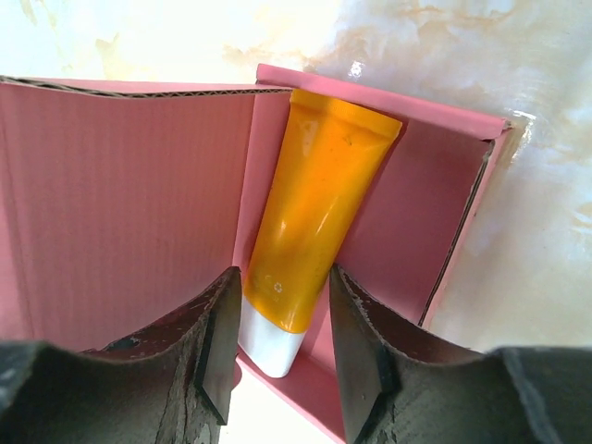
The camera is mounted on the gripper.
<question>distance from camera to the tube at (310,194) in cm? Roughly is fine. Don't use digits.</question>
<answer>Twelve centimetres.</answer>
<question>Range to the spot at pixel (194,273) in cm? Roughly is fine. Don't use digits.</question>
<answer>Thirteen centimetres.</answer>
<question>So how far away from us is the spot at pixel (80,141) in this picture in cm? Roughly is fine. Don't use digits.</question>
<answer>Eight centimetres.</answer>
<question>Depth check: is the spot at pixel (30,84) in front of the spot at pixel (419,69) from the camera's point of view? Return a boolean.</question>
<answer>True</answer>
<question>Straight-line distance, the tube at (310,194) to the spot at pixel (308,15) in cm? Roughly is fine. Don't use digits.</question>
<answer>Seven centimetres.</answer>
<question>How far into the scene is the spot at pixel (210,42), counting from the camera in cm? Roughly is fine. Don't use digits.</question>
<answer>Seventeen centimetres.</answer>
